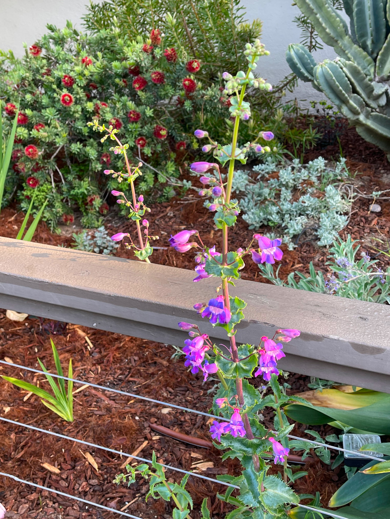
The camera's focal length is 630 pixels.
Would the purple flower at <267, 250> go between two walls 0.5 inches apart?
Options: Yes | No
Answer: No
